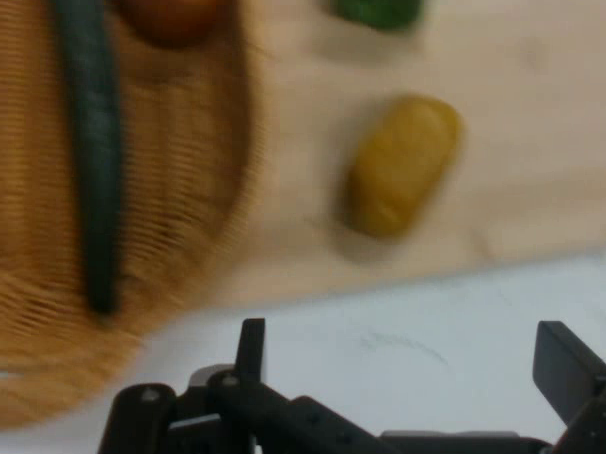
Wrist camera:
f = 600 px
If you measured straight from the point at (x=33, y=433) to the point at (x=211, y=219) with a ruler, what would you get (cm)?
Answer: 16.8
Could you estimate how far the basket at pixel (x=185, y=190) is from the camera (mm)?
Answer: 390
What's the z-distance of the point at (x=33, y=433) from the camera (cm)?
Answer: 36.8
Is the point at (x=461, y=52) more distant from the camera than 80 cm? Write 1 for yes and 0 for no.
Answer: 0
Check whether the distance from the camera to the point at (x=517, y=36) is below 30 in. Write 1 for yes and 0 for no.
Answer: 1
